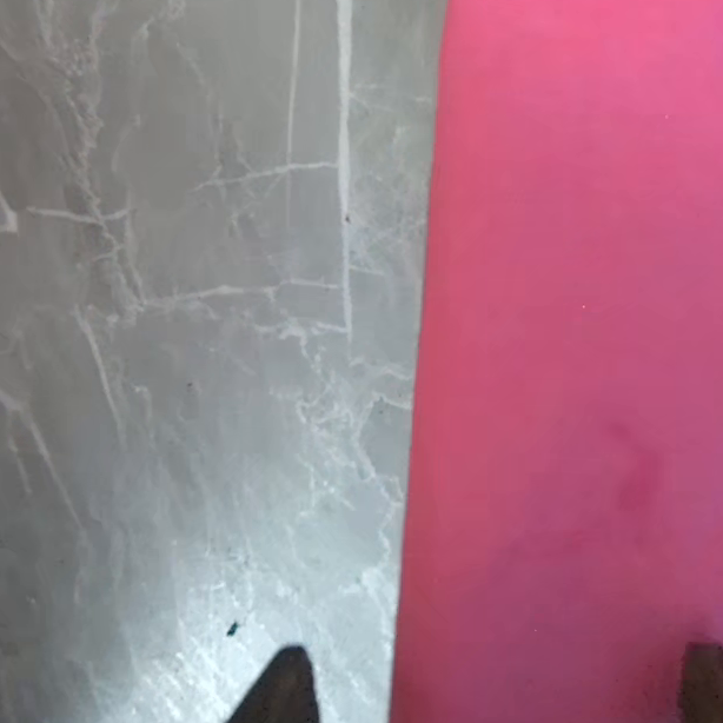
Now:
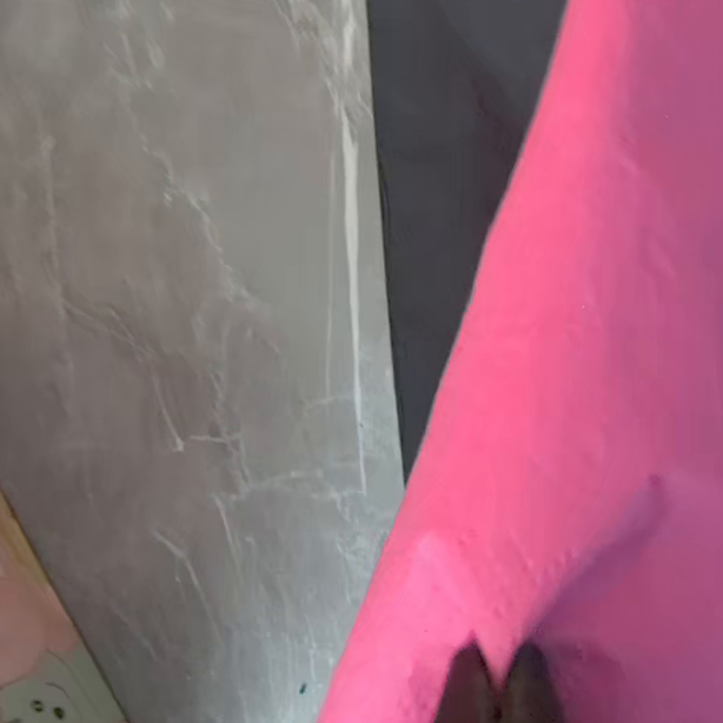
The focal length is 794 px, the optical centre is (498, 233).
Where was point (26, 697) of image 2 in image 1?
out of view
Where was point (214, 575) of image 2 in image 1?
[79, 445]
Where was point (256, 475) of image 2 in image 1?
[154, 285]
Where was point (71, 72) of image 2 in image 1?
out of view
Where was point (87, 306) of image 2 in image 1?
out of view
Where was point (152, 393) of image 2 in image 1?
out of view
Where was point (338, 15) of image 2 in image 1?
out of view
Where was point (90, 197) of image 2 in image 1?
out of view
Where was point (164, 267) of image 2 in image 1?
out of view
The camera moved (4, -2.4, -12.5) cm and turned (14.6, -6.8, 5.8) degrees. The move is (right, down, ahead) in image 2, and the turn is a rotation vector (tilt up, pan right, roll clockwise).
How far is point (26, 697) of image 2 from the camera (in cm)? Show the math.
Match in image 1: out of view, so can't triangulate
Depth ≈ 24.1 cm
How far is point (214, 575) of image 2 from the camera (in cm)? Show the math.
Match in image 1: (79, 445)
Lens distortion: small, but non-square pixels can throw off triangulation
Depth ≈ 27.8 cm
